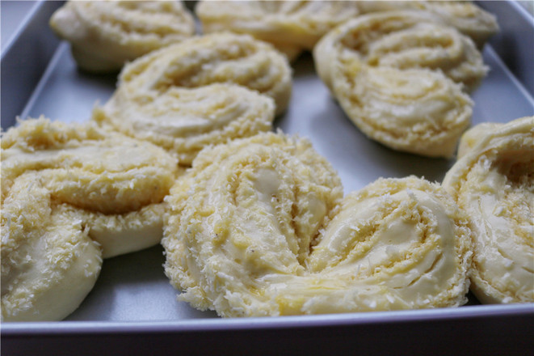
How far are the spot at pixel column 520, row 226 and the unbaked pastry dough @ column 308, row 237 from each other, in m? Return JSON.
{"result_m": 0.077}
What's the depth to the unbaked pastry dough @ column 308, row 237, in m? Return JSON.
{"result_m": 0.283}
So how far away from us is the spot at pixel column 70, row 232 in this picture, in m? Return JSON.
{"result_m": 0.288}
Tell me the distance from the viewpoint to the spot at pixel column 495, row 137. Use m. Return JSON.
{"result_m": 0.297}
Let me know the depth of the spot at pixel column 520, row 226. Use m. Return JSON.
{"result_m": 0.272}
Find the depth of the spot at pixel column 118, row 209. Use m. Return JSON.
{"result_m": 0.304}
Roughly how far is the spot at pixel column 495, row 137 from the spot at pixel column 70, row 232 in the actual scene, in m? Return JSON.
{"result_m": 0.168}
